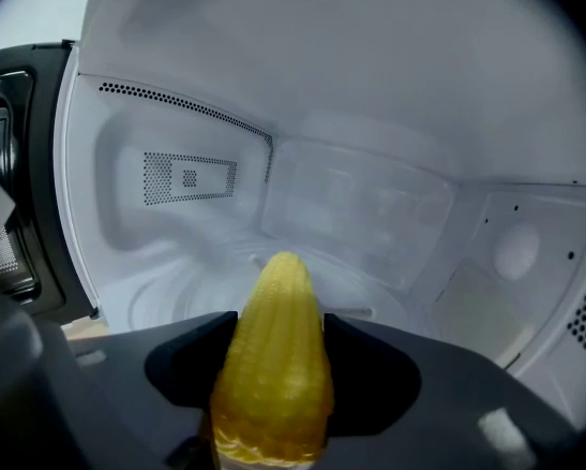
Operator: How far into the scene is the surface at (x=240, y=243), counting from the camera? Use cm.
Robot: The depth is 24.6 centimetres.
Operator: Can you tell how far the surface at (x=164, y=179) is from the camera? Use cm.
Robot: 14.5 centimetres.
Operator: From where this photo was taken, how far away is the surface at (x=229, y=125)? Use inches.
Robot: 6.7 inches, roughly.
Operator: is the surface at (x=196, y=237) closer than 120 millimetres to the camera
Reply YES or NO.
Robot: NO
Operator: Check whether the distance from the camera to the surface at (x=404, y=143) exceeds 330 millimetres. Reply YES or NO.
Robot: NO
